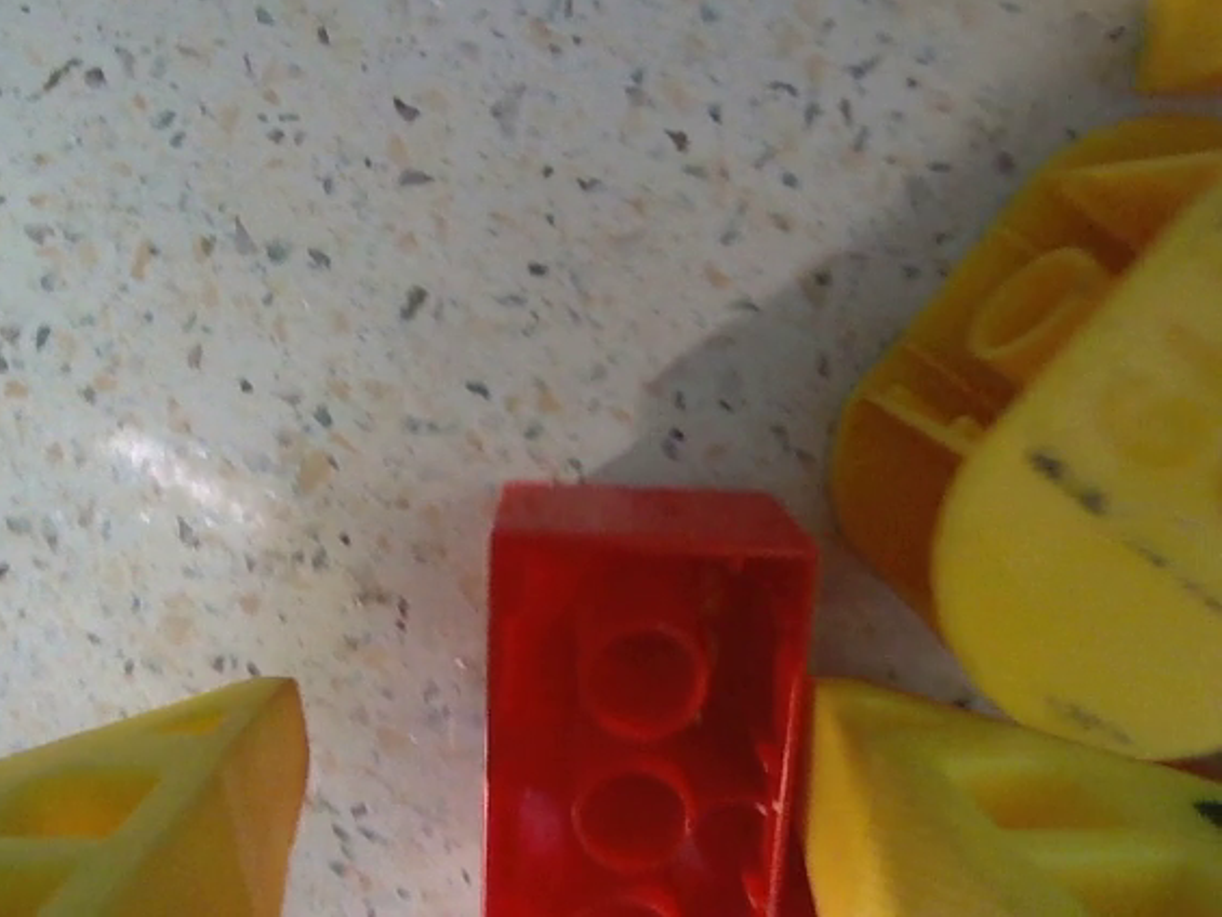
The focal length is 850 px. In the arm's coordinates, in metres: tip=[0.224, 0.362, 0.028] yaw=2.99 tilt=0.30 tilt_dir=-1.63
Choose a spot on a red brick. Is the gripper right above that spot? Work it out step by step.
Red brick: at (649, 690)
Going straight down, the gripper lands at: (545, 721)
Gap right in the picture ~ 0.010 m
Gap up in the picture ~ 0.007 m
Picture right, in the arm's axes = (cos(yaw), sin(yaw)) = (cos(2.99), sin(2.99)) = (-0.989, 0.151)
Picture up, in the arm's axes = (-sin(yaw), cos(yaw)) = (-0.151, -0.989)
Move = gap right * picture right + gap up * picture up = 0.010 * (-0.989, 0.151) + 0.007 * (-0.151, -0.989) = (-0.011, -0.005) m
Target = tip + move = (0.224, 0.362) + (-0.011, -0.005) = (0.213, 0.357) m
Length of the move = sqrt((-0.011)**2 + (-0.005)**2) = 0.012 m
Lined up (within 0.02 m)? 0.012 < 0.02, so yes
